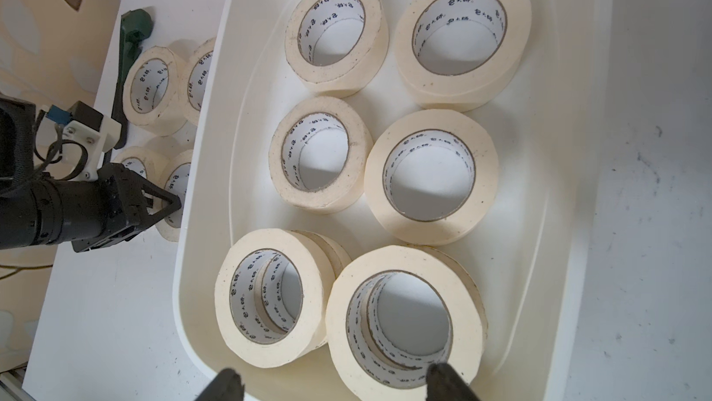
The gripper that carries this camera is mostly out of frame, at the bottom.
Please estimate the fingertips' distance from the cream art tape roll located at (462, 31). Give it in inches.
It measures 13.4 inches.
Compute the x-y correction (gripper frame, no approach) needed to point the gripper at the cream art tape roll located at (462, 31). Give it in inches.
It's 5.4 inches to the right and 4.6 inches up.
